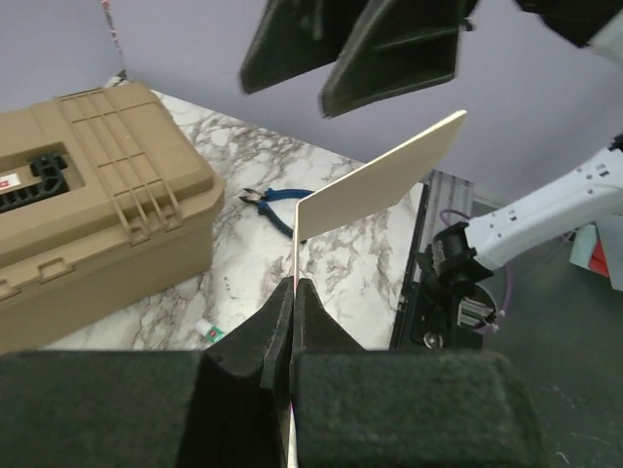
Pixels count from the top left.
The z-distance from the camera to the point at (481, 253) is 20 inches.
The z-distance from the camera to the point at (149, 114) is 19 inches.
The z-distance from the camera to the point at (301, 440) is 1 inch.
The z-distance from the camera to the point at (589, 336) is 25 inches.
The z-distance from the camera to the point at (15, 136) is 17 inches.
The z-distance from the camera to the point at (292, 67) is 9 inches.
